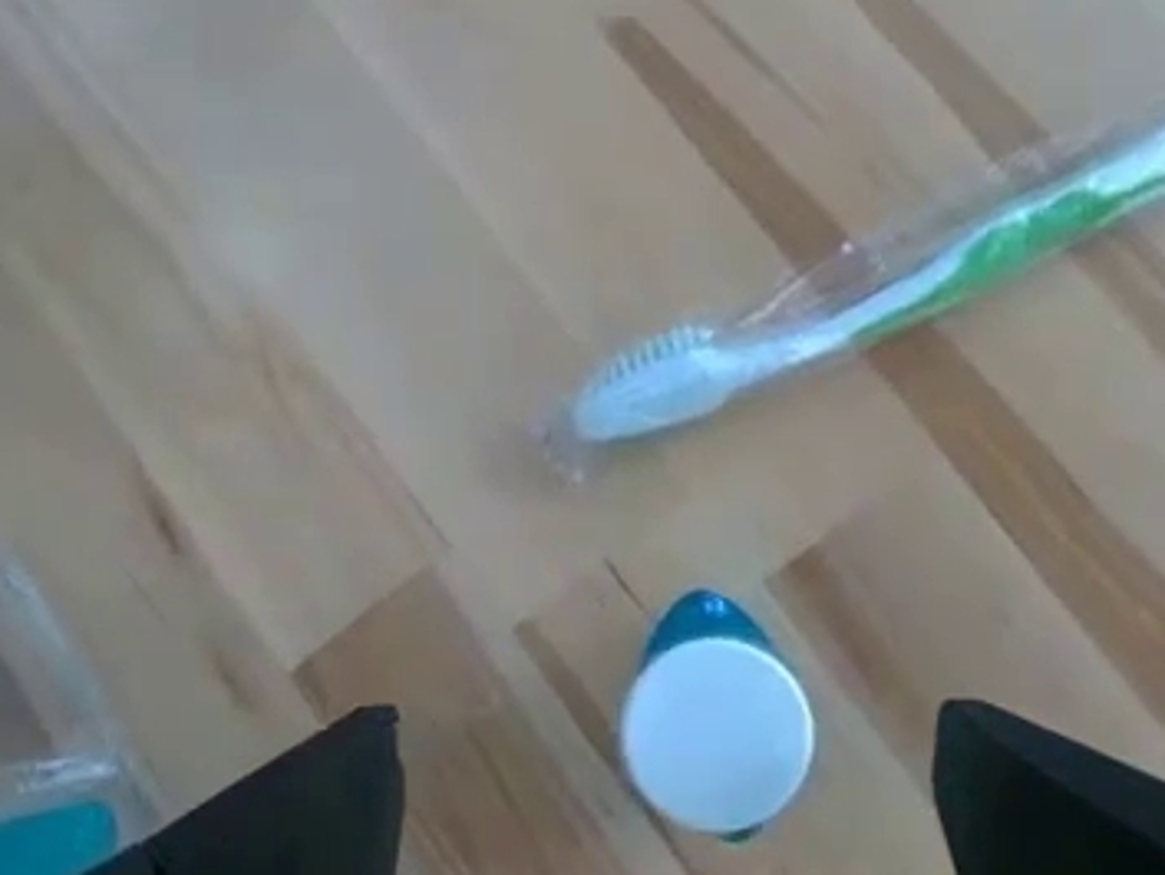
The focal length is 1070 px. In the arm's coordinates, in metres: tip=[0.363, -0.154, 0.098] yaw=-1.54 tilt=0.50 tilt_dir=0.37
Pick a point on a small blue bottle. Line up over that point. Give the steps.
Small blue bottle: pixel (714, 734)
Spot straight below the gripper: (700, 733)
Gap right in the picture ≈ 0.002 m
Gap up in the picture ≈ -0.001 m
Picture right, in the arm's axes = (cos(yaw), sin(yaw)) = (cos(-1.54), sin(-1.54)) = (0.031, -1.000)
Picture up, in the arm's axes = (-sin(yaw), cos(yaw)) = (1.000, 0.031)
Move = gap right × picture right + gap up × picture up = 0.002 × (0.031, -1.000) + (-0.001) × (1.000, 0.031) = (-0.001, -0.002) m
Target = tip + move = (0.363, -0.154) + (-0.001, -0.002) = (0.362, -0.156) m
Distance to move = √((-0.001)² + (-0.002)²) = 0.002 m
Lined up before moving (within 0.02 m)? 0.002 < 0.02, so yes
